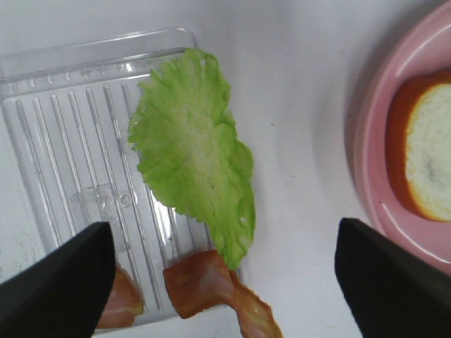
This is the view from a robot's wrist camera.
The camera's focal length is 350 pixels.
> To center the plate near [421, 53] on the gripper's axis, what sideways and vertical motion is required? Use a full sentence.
You point straight at the plate near [421, 53] after moving 0.129 metres to the right and 0.053 metres up.
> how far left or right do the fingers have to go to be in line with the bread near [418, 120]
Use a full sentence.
Centering the tool tip on the bread near [418, 120] calls for a sideways translation of 0.122 metres to the right.
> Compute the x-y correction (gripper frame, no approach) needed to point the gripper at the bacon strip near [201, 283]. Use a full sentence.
The horizontal and vertical correction to target the bacon strip near [201, 283] is 0.015 metres to the left and 0.098 metres down.
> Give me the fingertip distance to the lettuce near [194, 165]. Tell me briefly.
Distance from the fingertips to the lettuce near [194, 165]: 0.090 metres.
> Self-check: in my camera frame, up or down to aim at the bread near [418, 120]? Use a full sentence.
For the jaws to point directly at the bread near [418, 120], the camera frame direction is up.
